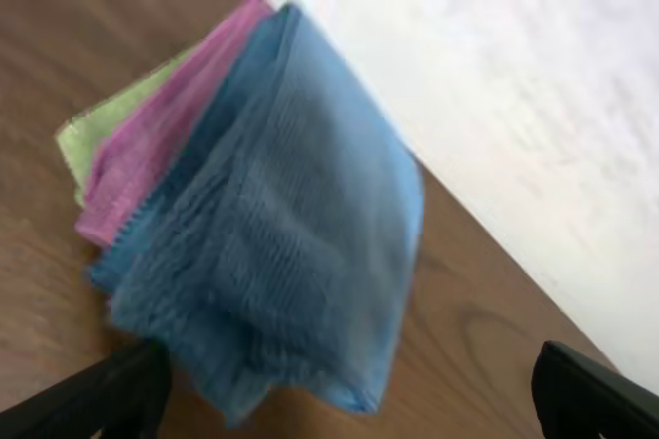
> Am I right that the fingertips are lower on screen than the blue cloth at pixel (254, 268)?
Yes.
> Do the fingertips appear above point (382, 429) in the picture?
Yes.
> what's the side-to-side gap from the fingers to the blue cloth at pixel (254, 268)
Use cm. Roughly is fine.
My estimate is 3 cm left.
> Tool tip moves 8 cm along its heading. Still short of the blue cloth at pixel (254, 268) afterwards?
no
